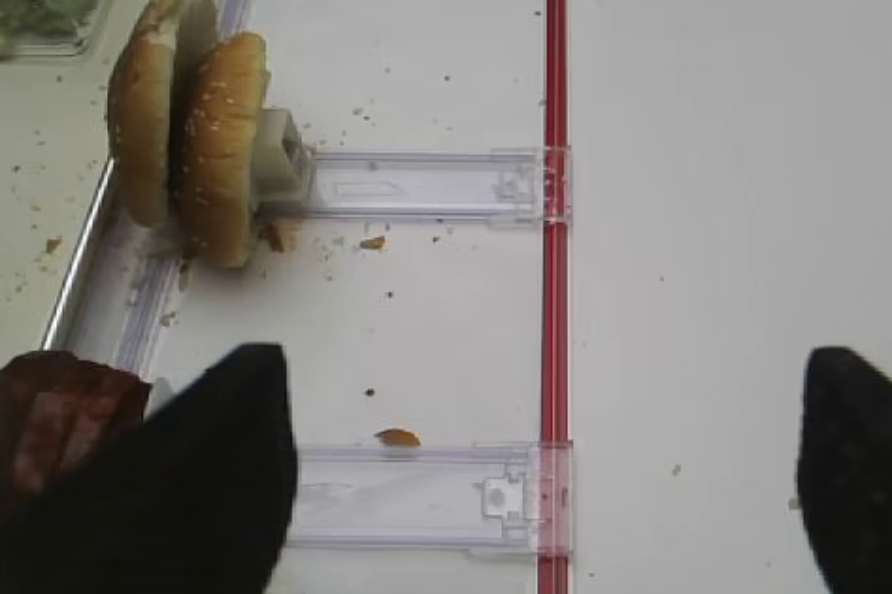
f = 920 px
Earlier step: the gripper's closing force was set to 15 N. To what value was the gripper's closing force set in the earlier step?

The gripper's closing force was set to 15 N.

Question for the scene: gripper goes 10 inches ahead in its facing direction — is the meat patty at pixel (44, 427) still beyond it? (Y/N)

N.

To point the jaws dead-on at the meat patty at pixel (44, 427), how much should they move horizontally and vertically in the end effector's frame?

Left by 6.0 inches / down by 4.1 inches.

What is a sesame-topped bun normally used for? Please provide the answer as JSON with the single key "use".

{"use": "holding the fillings of a burger or sandwich"}

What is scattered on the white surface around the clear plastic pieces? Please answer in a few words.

Small crumbs

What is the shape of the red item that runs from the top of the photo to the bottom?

The red item is a long, narrow, straight strip.

